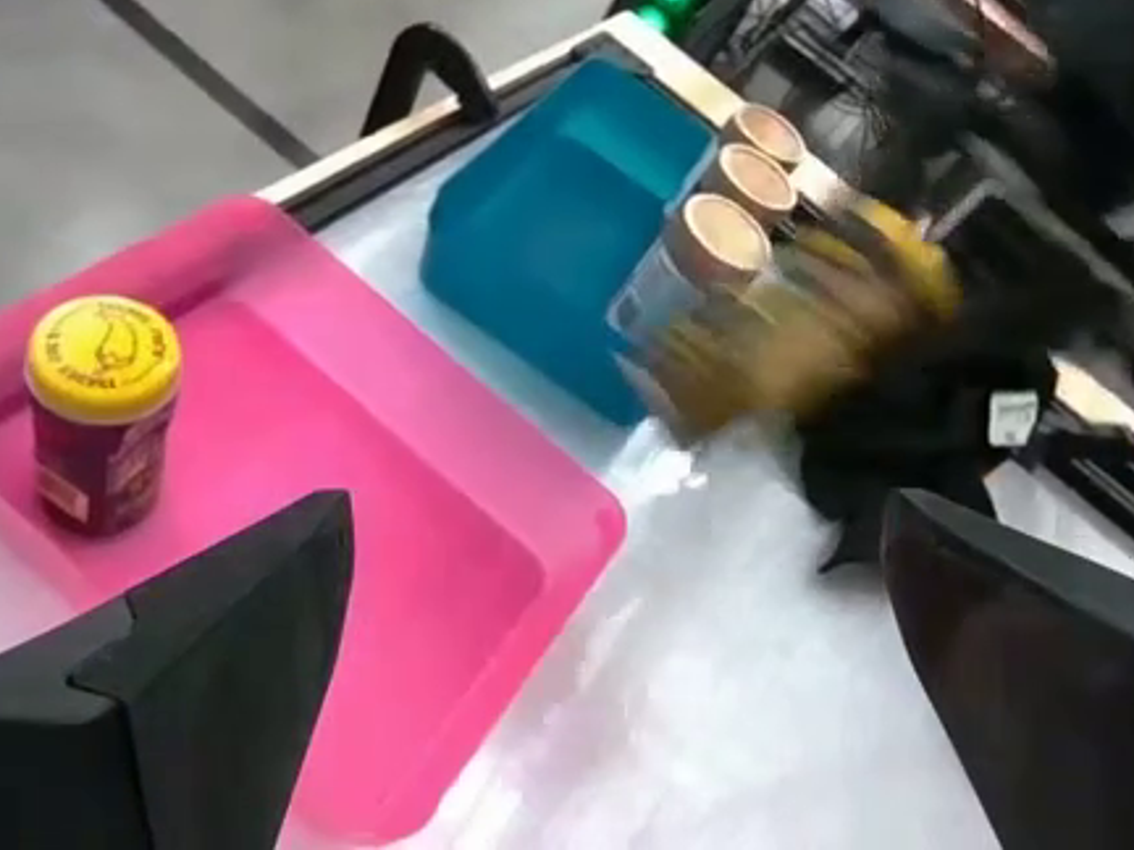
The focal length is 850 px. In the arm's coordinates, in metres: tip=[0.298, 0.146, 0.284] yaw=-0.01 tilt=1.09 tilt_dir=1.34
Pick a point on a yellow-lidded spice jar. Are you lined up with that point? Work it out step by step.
Yellow-lidded spice jar: at (103, 363)
Going straight down, the gripper lands: below the image
Error right in the image ≈ -0.106 m
Error up in the image ≈ 0.138 m
Image right, in the arm's axes = (cos(yaw), sin(yaw)) = (cos(-0.01), sin(-0.01)) = (1.000, -0.010)
Image up, in the arm's axes = (-sin(yaw), cos(yaw)) = (0.010, 1.000)
Move = error right × image right + error up × image up = -0.106 × (1.000, -0.010) + 0.138 × (0.010, 1.000) = (-0.105, 0.139) m
New position = tip + move = (0.298, 0.146) + (-0.105, 0.139) = (0.193, 0.285) m
Distance to move = √((-0.105)² + 0.139²) = 0.174 m
Lined up (within 0.02 m)? 0.174 ≥ 0.02, so no
